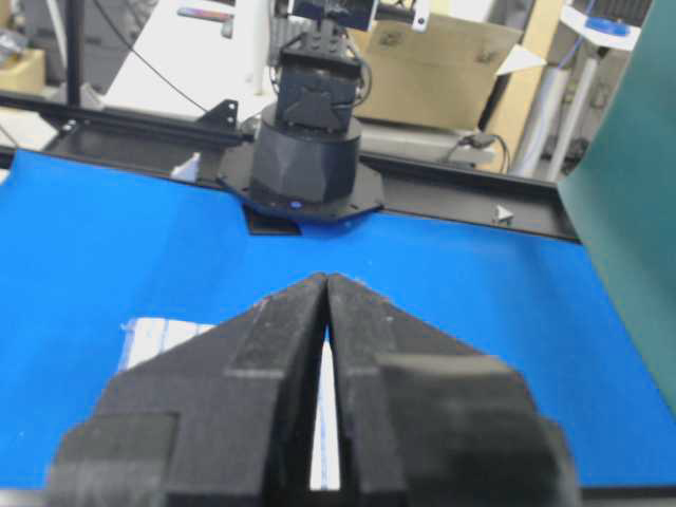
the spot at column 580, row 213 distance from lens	75.2 cm
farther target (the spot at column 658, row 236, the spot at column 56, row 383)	the spot at column 658, row 236
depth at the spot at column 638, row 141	62.8 cm
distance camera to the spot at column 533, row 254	77.4 cm
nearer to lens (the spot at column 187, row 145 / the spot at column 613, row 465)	the spot at column 613, row 465
